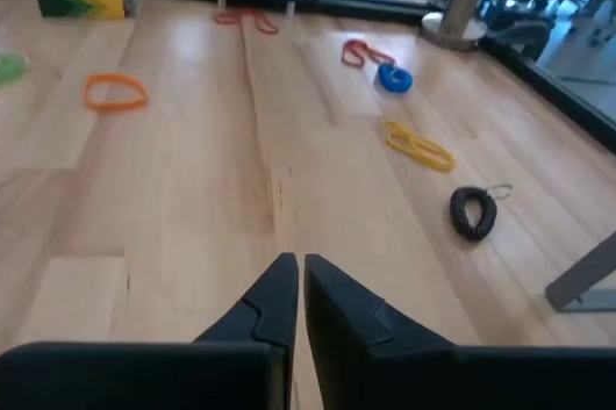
(1) Should the yellow-and-green crayon box @ (116, 11) go down or up in the frame in order to reach the black coil?
Solution: Down
(2) From the camera's view, compared with the black coil, is the yellow-and-green crayon box @ (116, 11) right or left?
Solution: Left
(3) Relative to where the yellow-and-green crayon box @ (116, 11) is, is the black coil farther from the lens or closer to it?
Solution: Closer
(4) Is the black coil too wide for the jaws at an opening of 2.3 centimetres?
Solution: Yes
